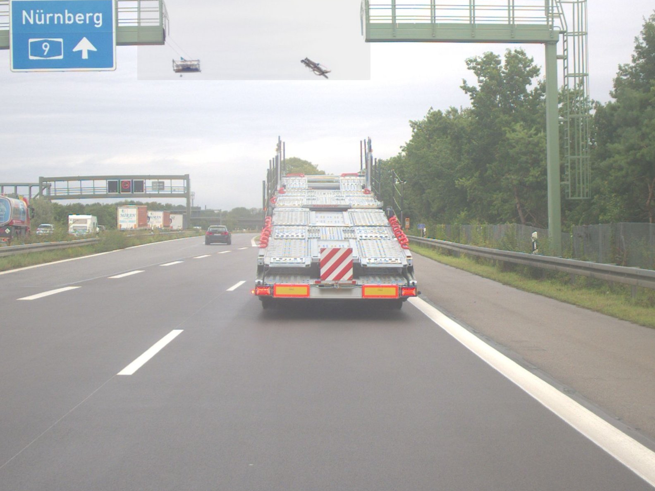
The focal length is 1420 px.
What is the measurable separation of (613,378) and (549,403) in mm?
2321

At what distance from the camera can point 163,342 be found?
17.4 m

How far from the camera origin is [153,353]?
1605cm

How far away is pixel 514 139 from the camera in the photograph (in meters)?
79.9

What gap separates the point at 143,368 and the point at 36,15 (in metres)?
31.2

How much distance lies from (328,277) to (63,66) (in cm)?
2492

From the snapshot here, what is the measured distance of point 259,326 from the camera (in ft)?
66.0

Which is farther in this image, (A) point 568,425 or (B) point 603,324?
(B) point 603,324

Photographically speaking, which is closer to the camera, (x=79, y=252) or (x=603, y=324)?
(x=603, y=324)

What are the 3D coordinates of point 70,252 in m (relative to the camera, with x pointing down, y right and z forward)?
(0.28, -10.52, 57.80)

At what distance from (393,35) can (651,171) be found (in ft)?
32.3

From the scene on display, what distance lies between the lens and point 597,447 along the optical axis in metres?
9.69

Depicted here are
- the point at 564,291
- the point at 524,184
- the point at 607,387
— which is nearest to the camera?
the point at 607,387

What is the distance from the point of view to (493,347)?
1741cm

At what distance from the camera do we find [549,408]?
1154 cm

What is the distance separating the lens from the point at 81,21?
4386 centimetres

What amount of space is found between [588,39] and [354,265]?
87.3 ft

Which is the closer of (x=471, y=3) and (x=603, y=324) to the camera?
(x=603, y=324)

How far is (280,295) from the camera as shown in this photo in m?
21.3

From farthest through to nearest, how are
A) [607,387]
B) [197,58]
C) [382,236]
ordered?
[197,58], [382,236], [607,387]

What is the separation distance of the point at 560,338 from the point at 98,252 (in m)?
47.3

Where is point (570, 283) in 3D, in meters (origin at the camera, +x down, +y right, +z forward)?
(0.86, 5.60, 32.64)

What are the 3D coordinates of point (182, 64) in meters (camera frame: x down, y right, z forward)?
(-5.59, -4.50, 44.02)
